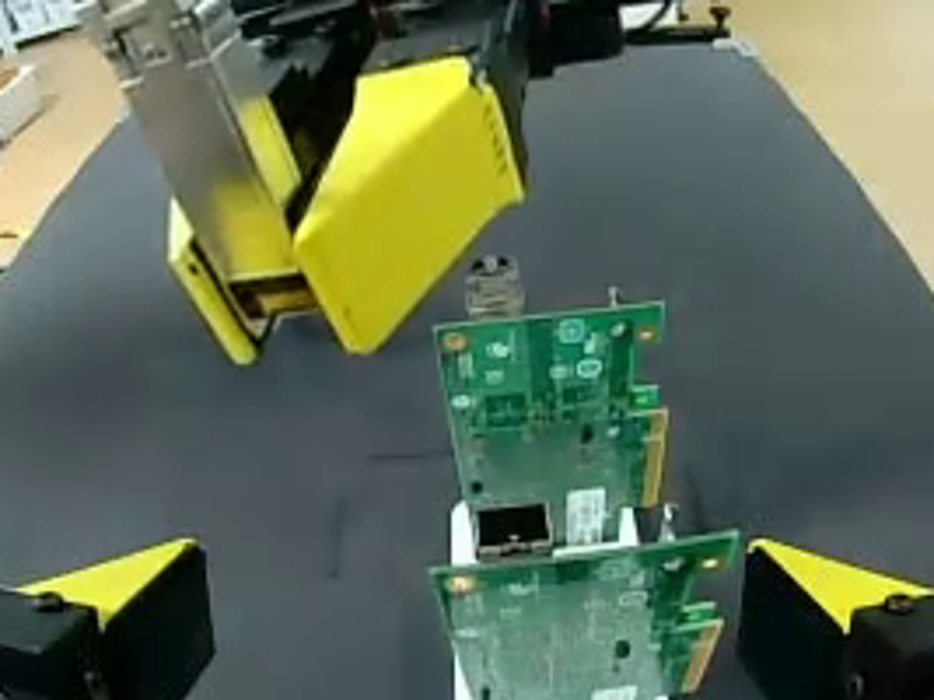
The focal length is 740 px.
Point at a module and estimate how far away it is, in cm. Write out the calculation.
Pixel: (554, 421)
Opposite edges: (457, 442), (666, 419)
Apparent span = sqrt((666 - 457)^2 + (442 - 419)^2) = 210 px
Physical span ≈ 6.7 cm
Depth = focal length * physical span / apparent span = 740 * 6.7 / 210 = 23.6 cm
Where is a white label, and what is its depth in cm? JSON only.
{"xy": [585, 509], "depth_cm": 25.7}
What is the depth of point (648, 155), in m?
0.548
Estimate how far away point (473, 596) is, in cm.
15.2
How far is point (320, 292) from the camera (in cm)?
8.8
